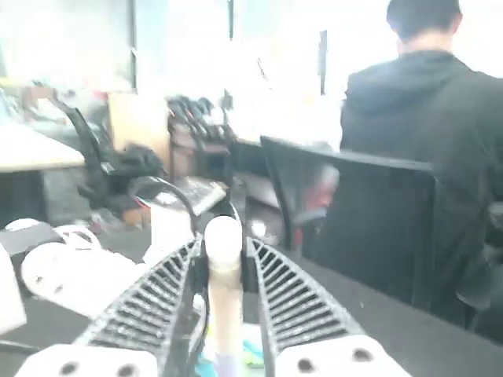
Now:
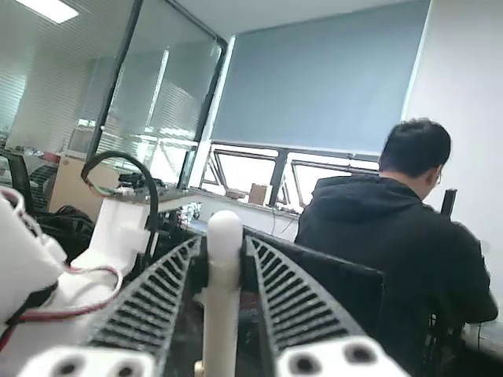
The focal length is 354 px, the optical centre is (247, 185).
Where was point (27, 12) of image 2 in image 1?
out of view
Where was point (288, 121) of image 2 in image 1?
out of view
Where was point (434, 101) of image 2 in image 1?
out of view
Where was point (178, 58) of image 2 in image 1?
out of view
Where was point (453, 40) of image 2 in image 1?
out of view
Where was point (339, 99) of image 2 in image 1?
out of view
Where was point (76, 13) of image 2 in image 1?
out of view
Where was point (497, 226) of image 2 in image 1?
out of view
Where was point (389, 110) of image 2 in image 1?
out of view
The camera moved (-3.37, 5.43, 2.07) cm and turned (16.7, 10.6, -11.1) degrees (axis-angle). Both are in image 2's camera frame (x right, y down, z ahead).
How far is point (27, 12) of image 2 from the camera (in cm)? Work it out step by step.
Match in image 1: out of view, so can't triangulate
Estimated depth ≈ 233.7 cm
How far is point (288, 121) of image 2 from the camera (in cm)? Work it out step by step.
Match in image 1: out of view, so can't triangulate
Estimated depth ≈ 264.4 cm
